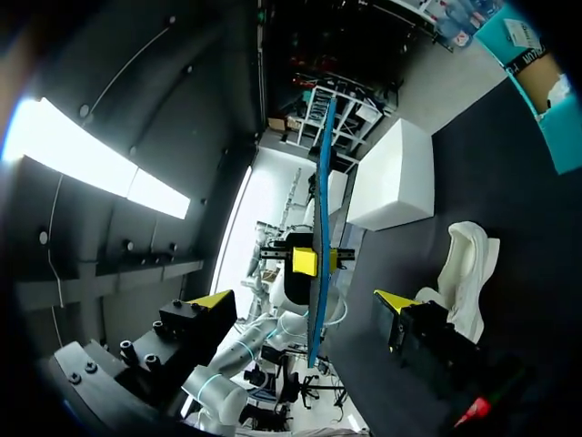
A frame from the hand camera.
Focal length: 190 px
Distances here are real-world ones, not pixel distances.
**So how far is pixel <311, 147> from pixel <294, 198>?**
It comes to 137.1 cm.

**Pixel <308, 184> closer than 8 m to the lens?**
yes

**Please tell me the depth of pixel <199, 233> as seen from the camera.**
Depth: 454.3 cm.

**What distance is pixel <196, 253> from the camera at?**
The depth is 447.7 cm.

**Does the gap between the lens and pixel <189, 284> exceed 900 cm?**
no

